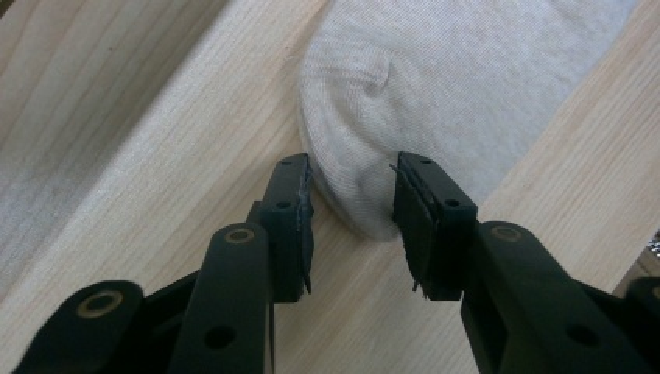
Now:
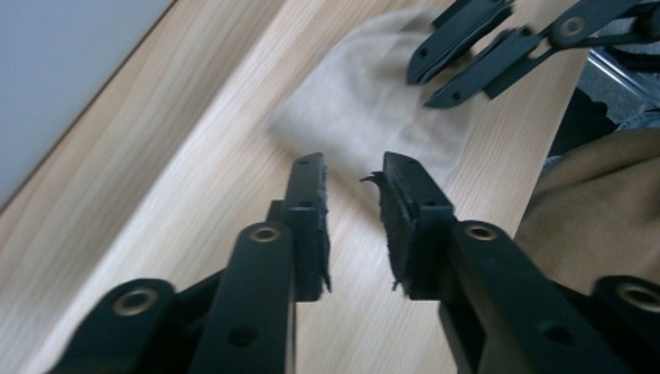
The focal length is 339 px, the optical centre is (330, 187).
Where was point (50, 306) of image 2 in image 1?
[72, 178]
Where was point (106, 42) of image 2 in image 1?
out of view
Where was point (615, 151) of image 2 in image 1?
out of view
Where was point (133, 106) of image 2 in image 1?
out of view
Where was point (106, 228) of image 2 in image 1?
[147, 77]
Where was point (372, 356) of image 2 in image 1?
hidden
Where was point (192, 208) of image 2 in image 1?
[272, 65]
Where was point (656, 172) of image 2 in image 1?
out of view
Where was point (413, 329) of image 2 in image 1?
hidden
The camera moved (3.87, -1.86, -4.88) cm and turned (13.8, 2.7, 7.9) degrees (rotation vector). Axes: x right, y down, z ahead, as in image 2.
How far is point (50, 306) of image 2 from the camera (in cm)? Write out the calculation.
In image 1: (72, 178)
Lens distortion: small
Corrected for the turn = (72, 178) rotated by (-13.8, -2.7, -7.9) degrees = (43, 302)
Parallax in x = 43 − 50 = -7 px, too small to triangulate
Depth by eye ≈ 14.3 cm
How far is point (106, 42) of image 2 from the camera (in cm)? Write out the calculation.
In image 1: out of view, so can't triangulate
Depth by eye ≈ 14.1 cm
